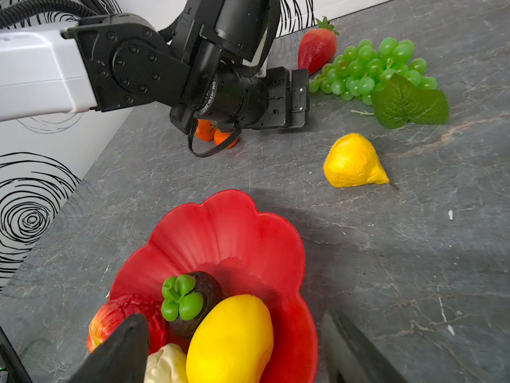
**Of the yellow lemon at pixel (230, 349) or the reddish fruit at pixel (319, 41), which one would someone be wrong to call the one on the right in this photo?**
the yellow lemon

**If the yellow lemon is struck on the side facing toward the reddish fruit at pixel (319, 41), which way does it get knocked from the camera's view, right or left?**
left

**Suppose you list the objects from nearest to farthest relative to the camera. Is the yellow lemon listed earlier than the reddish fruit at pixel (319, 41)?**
yes

